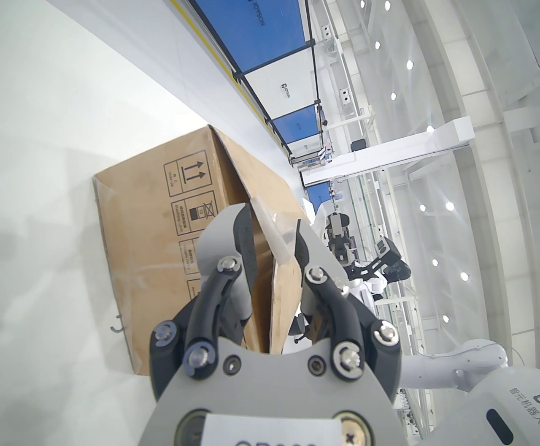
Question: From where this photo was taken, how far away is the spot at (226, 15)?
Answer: 190.8 cm

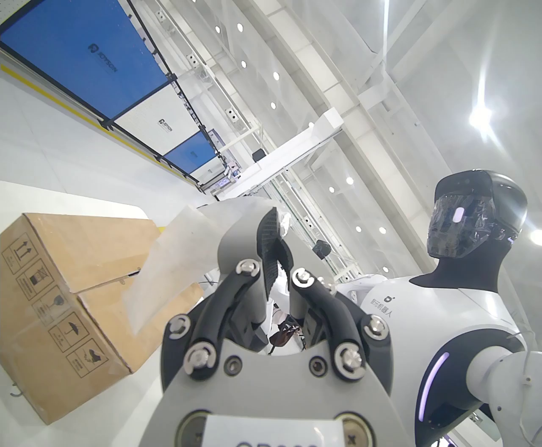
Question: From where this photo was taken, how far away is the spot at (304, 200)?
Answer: 674.0 cm

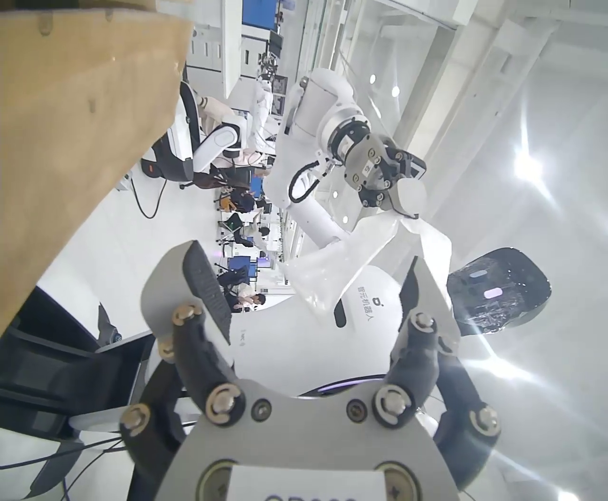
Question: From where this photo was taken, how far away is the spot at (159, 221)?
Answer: 223.9 cm

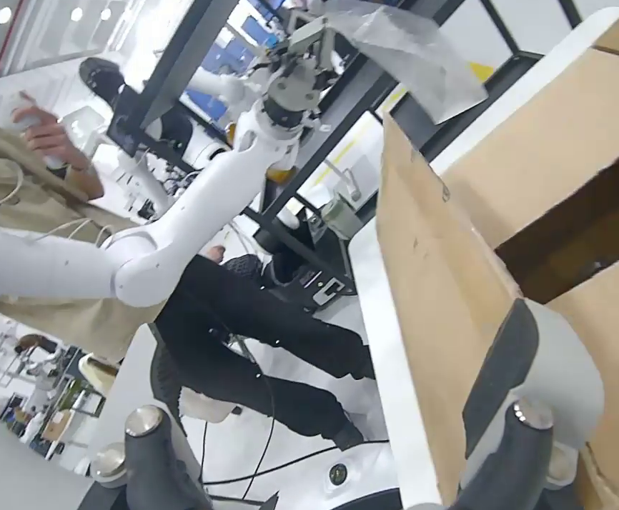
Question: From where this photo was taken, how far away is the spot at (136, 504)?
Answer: 6.5 cm

